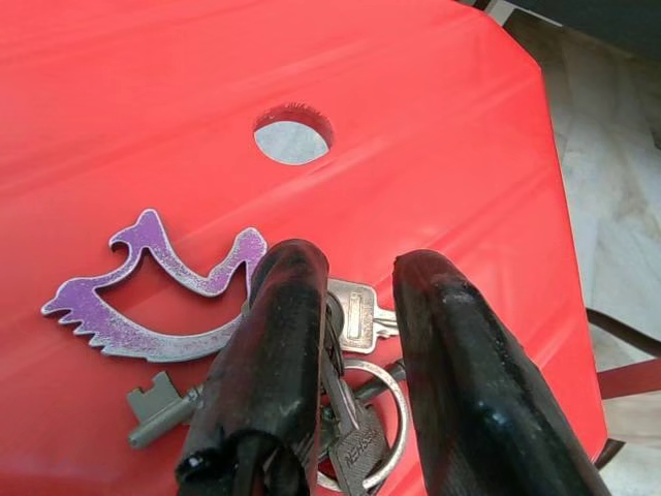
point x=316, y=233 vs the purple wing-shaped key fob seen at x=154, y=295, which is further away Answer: Point x=316, y=233.
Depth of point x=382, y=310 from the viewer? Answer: About 13.2 centimeters.
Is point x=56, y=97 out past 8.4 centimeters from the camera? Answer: Yes.
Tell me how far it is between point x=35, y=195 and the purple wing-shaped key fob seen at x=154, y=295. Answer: About 4.7 centimeters.
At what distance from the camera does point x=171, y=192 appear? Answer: About 13.6 centimeters.
